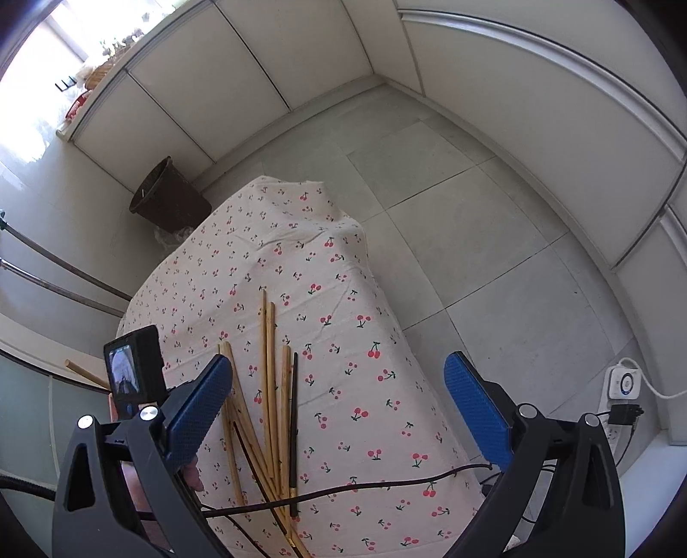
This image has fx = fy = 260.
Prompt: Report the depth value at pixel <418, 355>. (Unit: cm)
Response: Estimated at 48 cm.

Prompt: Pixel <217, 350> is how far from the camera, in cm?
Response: Somewhere near 34 cm.

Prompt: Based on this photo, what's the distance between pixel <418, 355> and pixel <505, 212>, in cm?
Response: Around 39 cm.

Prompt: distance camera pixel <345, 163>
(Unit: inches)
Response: It's 31 in away.

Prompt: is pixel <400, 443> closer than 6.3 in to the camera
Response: No

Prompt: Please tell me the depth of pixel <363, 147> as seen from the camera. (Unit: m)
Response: I'd say 0.79 m.

